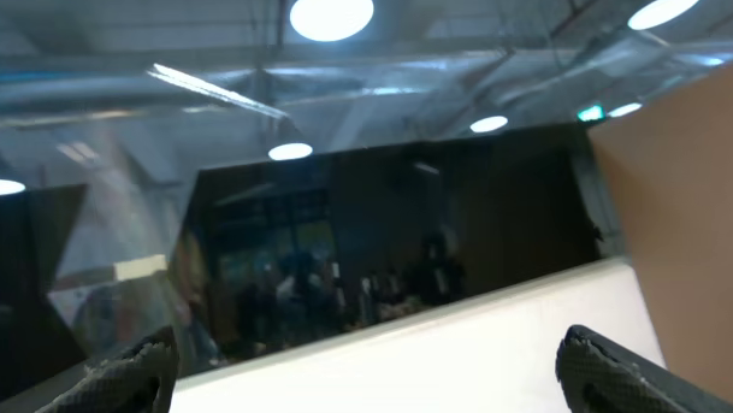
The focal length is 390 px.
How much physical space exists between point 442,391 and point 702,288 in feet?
2.20

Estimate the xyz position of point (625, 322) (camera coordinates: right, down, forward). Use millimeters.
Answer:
(692, 309, 1037)

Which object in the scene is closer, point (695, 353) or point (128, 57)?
point (695, 353)

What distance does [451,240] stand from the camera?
1007mm

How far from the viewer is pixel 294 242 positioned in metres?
0.89

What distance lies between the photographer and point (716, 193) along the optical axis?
86.3 centimetres

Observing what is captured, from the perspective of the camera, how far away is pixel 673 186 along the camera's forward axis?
94.9 centimetres

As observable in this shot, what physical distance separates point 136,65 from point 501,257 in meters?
1.31

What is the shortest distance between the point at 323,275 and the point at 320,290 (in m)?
0.04

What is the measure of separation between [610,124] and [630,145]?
0.269 ft

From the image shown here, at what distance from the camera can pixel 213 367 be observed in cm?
79.6

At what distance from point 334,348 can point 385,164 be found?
459 millimetres

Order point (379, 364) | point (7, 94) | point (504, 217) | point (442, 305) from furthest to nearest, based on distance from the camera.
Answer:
point (7, 94), point (504, 217), point (442, 305), point (379, 364)

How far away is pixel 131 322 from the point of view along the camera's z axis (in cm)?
77.1

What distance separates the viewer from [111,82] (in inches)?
51.18

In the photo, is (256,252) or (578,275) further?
(578,275)

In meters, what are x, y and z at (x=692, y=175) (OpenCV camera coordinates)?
(0.759, -0.073, 0.903)

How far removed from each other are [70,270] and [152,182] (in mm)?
227

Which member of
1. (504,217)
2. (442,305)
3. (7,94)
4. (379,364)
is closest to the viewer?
(379,364)

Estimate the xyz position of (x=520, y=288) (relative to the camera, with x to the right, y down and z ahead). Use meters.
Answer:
(0.396, 0.210, 1.002)

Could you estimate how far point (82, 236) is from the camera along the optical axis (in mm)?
771

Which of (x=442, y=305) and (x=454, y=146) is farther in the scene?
(x=454, y=146)

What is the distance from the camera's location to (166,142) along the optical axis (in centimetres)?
86.3
